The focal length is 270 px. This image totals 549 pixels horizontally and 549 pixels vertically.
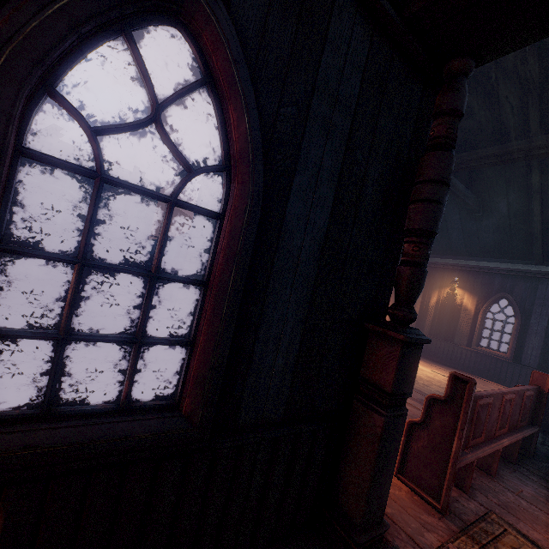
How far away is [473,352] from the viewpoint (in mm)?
10039

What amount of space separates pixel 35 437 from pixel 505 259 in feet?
42.1

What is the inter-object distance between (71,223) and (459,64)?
922 inches

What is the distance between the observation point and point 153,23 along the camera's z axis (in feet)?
4.03

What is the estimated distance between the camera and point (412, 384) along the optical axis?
2066 mm

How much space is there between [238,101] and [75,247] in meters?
25.4

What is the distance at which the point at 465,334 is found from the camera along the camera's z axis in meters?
10.4

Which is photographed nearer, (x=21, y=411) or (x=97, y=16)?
(x=97, y=16)

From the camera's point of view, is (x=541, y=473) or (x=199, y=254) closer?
(x=541, y=473)

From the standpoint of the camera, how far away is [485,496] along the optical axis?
306 cm

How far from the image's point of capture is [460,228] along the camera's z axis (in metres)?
10.4

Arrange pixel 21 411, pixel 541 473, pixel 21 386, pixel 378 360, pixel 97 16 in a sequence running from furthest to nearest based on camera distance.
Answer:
1. pixel 21 386
2. pixel 541 473
3. pixel 378 360
4. pixel 21 411
5. pixel 97 16

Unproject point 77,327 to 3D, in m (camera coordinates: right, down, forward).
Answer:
(-5.65, 1.51, 7.87)

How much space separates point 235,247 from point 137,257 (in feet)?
28.3

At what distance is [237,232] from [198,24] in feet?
3.15

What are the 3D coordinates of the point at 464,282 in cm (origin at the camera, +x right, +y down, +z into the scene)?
(742, 32, 1073)

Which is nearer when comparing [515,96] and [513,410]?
[513,410]

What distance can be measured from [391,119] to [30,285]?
12.7 metres

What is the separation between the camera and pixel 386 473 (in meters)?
2.02

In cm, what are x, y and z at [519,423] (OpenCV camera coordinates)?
(344, 209, 386)

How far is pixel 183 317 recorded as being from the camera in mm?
6598

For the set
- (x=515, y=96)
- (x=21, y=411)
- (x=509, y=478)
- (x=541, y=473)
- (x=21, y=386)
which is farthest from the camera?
(x=515, y=96)

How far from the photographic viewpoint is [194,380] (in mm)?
1462
